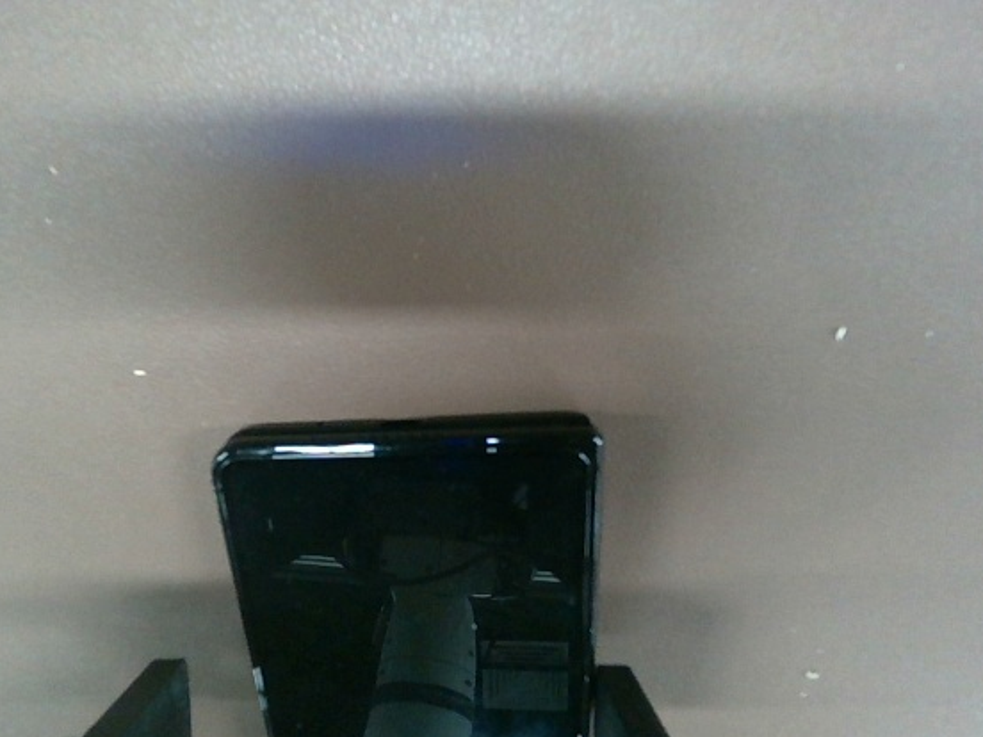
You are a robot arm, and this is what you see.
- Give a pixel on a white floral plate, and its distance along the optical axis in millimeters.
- I can't spot any white floral plate.
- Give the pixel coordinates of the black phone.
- <405, 590>
